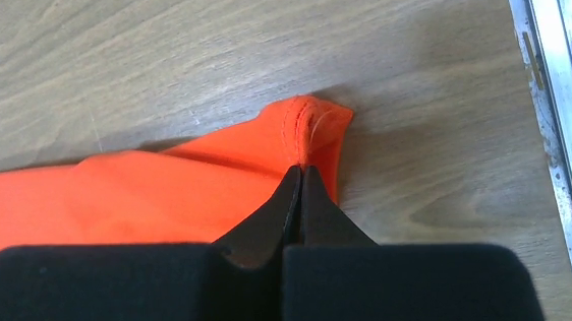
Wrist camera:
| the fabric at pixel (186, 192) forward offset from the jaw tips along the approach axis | 2.1 cm |
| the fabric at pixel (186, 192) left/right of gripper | Left |
